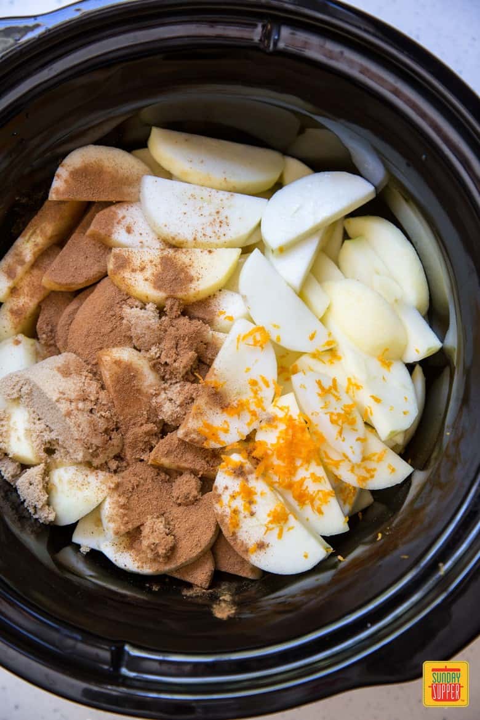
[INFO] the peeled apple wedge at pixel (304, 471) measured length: 7 cm
